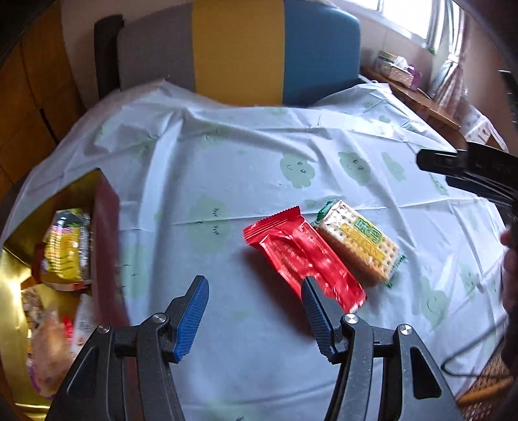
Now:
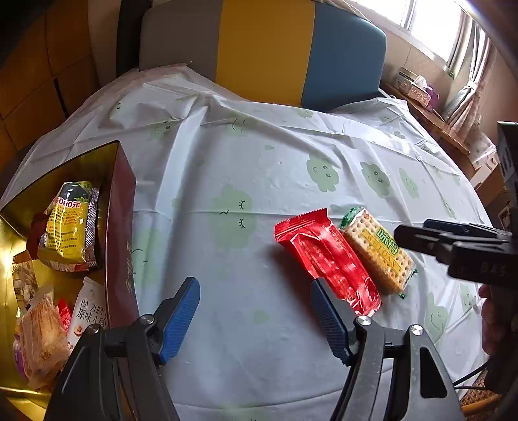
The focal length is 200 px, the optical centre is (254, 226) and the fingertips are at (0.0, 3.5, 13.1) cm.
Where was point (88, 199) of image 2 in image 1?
[80, 224]
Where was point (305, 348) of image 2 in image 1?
[285, 346]
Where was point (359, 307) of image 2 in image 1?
[340, 303]
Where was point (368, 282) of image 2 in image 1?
[347, 276]
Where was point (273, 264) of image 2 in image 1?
[247, 266]
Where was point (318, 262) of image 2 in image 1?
[290, 261]
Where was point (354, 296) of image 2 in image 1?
[331, 292]
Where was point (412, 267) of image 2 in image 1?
[398, 254]
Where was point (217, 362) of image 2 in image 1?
[201, 361]
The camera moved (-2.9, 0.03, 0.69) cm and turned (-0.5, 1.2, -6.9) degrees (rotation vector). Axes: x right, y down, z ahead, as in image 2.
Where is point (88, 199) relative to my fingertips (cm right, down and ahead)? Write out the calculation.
Same point in image 1: (80, 224)
Lens distortion: too large to triangulate
Depth by eye: about 15.6 cm
Right of the camera: about -17.6 cm
Down from the camera: about -2.9 cm
From the fingertips = (right, down, depth) - fingertips = (-17.6, -2.9, 15.6) - (0.0, 3.5, 13.1) = (-17.6, -6.4, 2.5) cm
If I closed now, would that point be between the fingertips? no
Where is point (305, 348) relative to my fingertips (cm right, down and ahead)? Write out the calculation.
Same point in image 1: (285, 346)
Lens distortion: too large to triangulate
Depth by eye: about 12.8 cm
Right of the camera: about 3.9 cm
Down from the camera: about 9.4 cm
From the fingertips = (right, down, depth) - fingertips = (3.9, 9.4, 12.8) - (0.0, 3.5, 13.1) = (3.9, 5.9, -0.3) cm
If I closed now, would that point be between the fingertips? no
